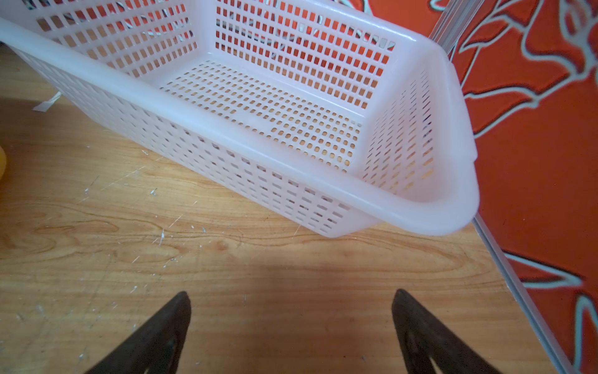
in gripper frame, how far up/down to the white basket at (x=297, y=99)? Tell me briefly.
It's 5.2 centimetres up in the gripper's frame.
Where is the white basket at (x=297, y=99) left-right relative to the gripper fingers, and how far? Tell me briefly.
My estimate is 0.5 centimetres to the right.
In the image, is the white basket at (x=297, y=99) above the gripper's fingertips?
Yes.
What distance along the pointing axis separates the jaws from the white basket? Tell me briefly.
I'd say 26.6 centimetres.
